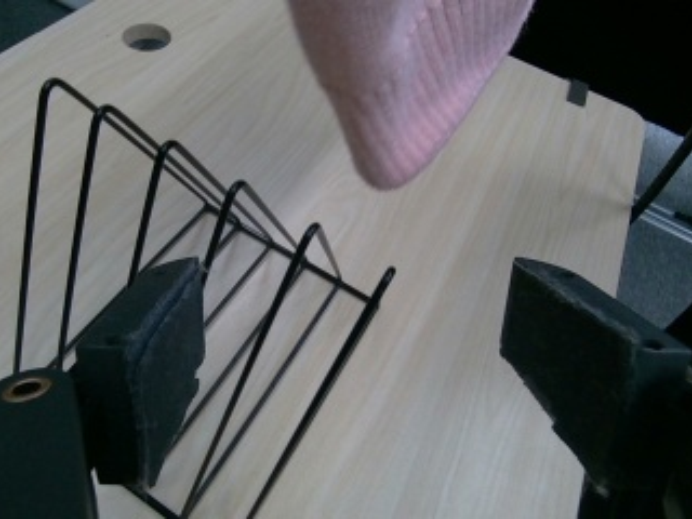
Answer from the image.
What depth does the camera see pixel (204, 42) at, in inches? Tell me briefly.

I'd say 19.5 inches.

Give an estimate of the distance between pixel (433, 336) and pixel (623, 401). Give it in inches. Tell me briefly.

About 11.4 inches.

Report the depth value at pixel (476, 338). Give it in inches. Tell me briefly.

14.3 inches, roughly.

how far away is pixel (433, 336) from the camera in this shot
Give it in inches. Tell me briefly.

I'd say 14.1 inches.

At what distance from the camera does pixel (487, 96) appear, in inches? Tell me briefly.

The depth is 20.9 inches.

If I'm looking through this camera, how far away is pixel (684, 418), in inches? Tell me briefly.

Looks like 2.7 inches.

Can you tell how far pixel (623, 401) is from the camera, in inches? Tell me briefly.

That's 2.8 inches.

